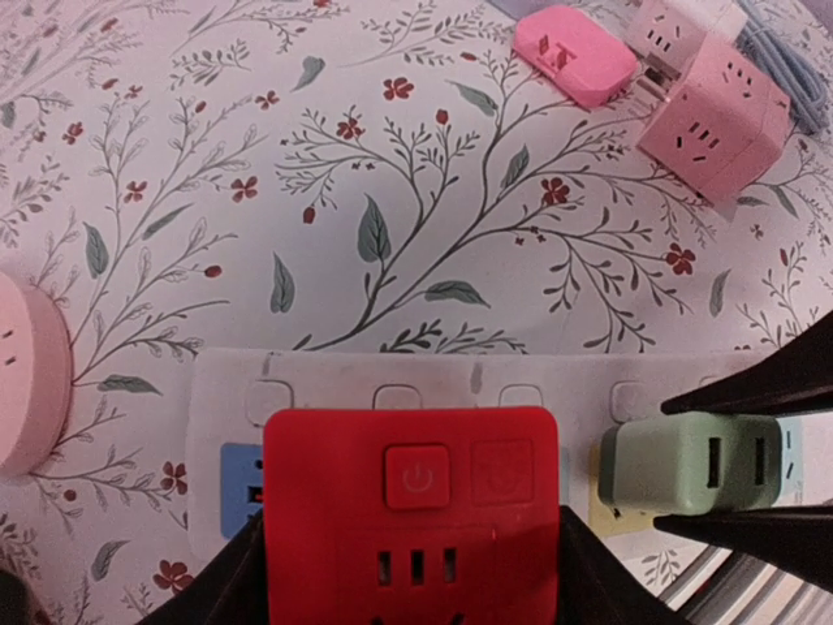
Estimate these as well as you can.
Input: Would a rule saying the gripper must be to the left of the pink plug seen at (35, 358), in the camera's view, be satisfied?
Output: no
Input: Counting the pink plug and the red cube adapter, how many lie further right in the image than the red cube adapter: none or one?
Output: none
Input: With image rows numbered from the top starting at zero, is the row number of the pink plug larger than that of the red cube adapter?
Output: no
Input: If someone wrongly assumed the pink plug and the red cube adapter were equally far from the camera, would they overestimate or underestimate how big the red cube adapter is compared with the pink plug?
Output: overestimate
